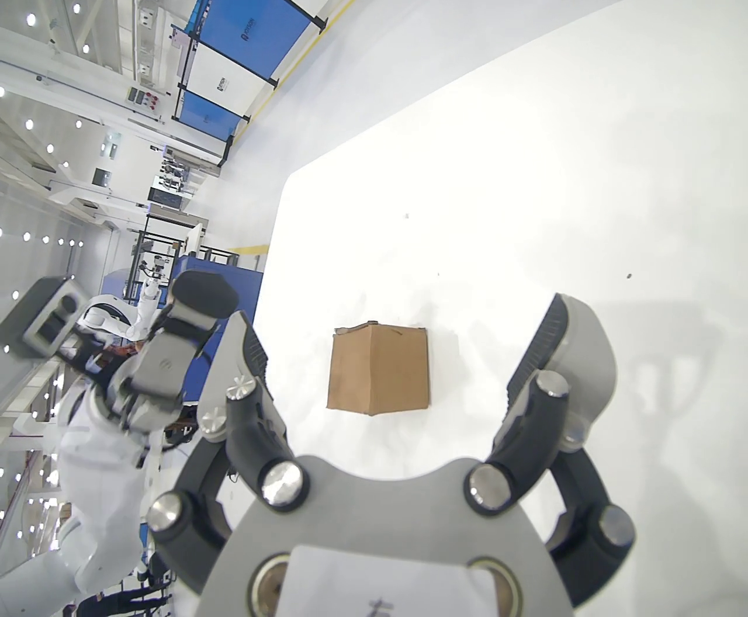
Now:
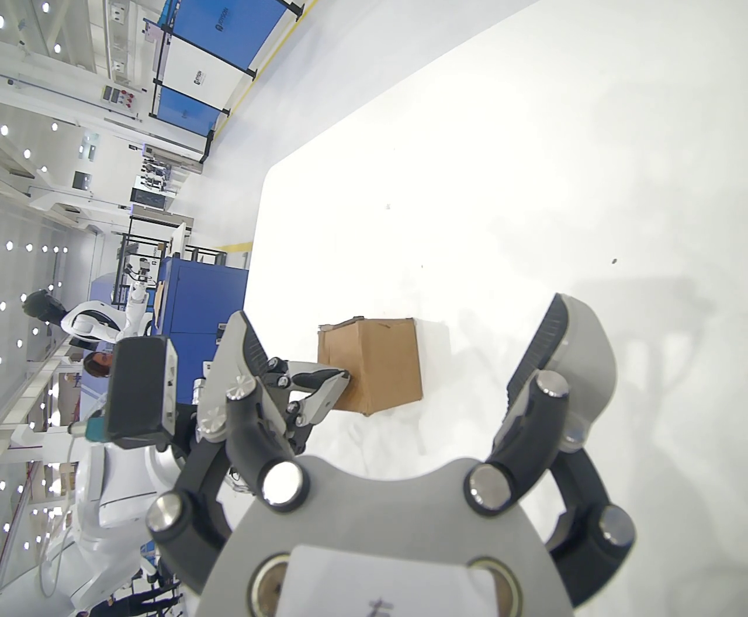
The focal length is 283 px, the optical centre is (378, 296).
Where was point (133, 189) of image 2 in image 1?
[151, 189]
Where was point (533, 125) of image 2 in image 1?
[553, 144]
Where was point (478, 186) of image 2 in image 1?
[497, 200]
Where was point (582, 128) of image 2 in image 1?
[601, 149]
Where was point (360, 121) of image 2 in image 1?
[382, 133]
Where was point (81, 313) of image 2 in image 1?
[94, 306]
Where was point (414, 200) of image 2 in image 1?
[432, 211]
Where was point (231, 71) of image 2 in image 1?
[253, 79]
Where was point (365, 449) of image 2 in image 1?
[373, 452]
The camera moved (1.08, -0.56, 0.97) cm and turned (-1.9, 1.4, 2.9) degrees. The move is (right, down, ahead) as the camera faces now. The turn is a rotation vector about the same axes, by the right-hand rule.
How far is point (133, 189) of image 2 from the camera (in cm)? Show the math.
Match in image 1: (151, 189)
Lens distortion: too large to triangulate
Depth by eye ~ 481.2 cm
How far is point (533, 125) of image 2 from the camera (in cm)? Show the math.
Match in image 1: (553, 144)
Lens distortion: small
Without the rotation = (553, 144) rotated by (1.9, -1.4, -2.9) degrees = (539, 125)
Shift in x = 539 - 533 = 6 px, too small to triangulate
Depth by eye ~ 24.2 cm
